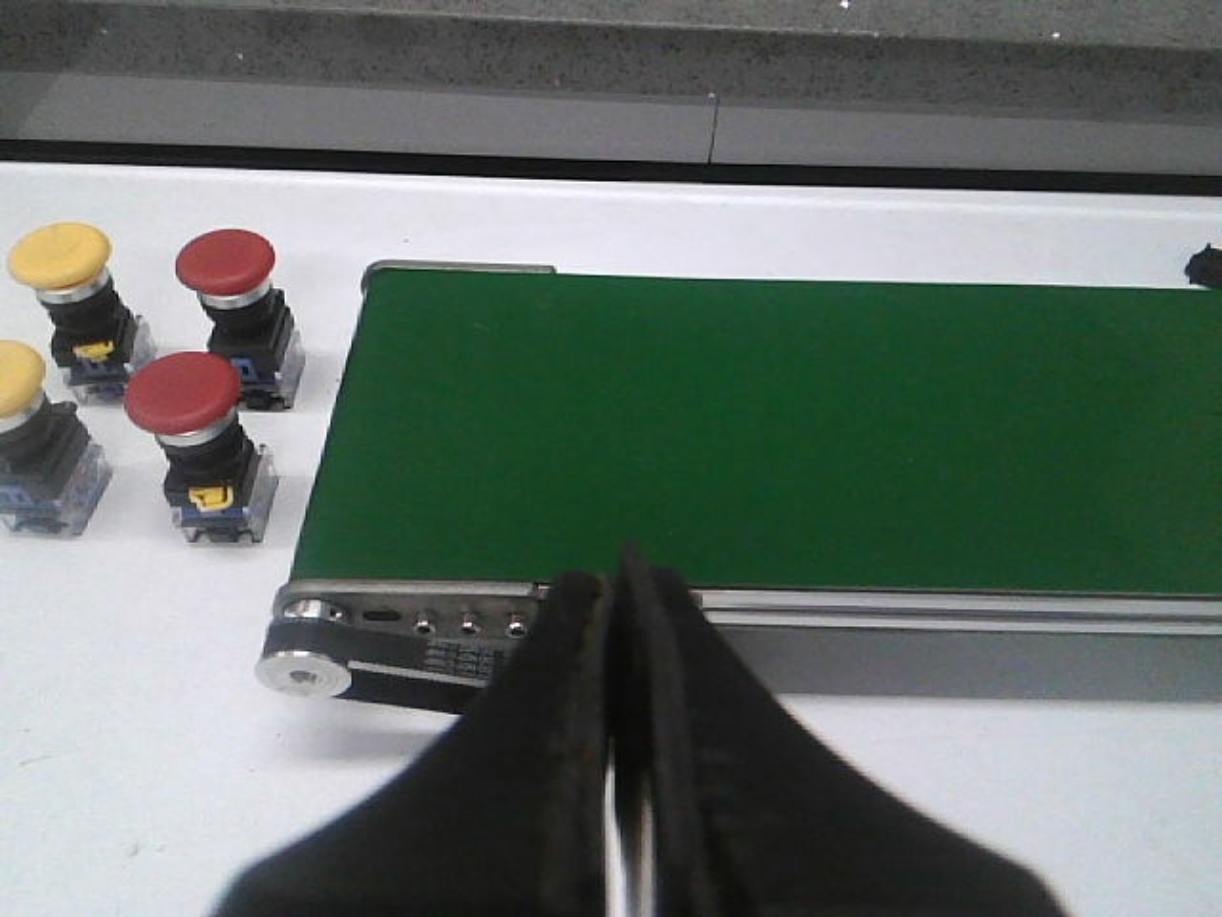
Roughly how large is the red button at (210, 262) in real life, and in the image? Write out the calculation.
Physical size ≈ 3.7 cm
Opposite edges: (176, 262), (273, 262)
Size in pixels = 273 - 176 = 97 px
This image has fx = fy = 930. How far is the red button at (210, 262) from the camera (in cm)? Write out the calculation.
Distance = focal length * physical size / size in pixels = 930 * 3.7 / 97 = 35.5 cm
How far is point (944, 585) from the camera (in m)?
0.29
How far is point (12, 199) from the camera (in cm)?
51.7
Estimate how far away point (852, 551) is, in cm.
30.2
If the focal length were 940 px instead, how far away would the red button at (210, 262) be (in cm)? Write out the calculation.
Distance = focal length * physical size / size in pixels = 940 * 3.7 / 97 = 35.9 cm
